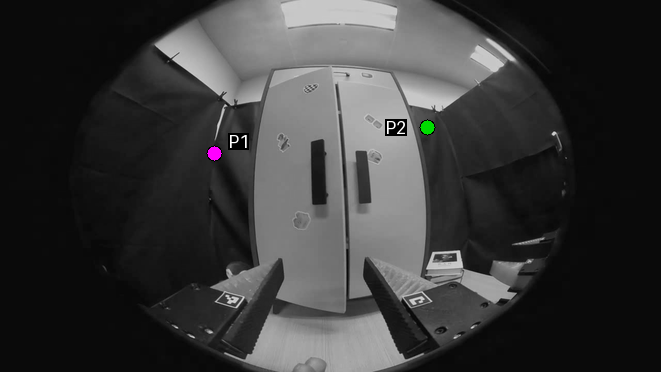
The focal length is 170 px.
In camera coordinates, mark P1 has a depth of 88.6 centimetres.
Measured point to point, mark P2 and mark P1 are 139.4 centimetres apart.
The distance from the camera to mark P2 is 84.6 centimetres.
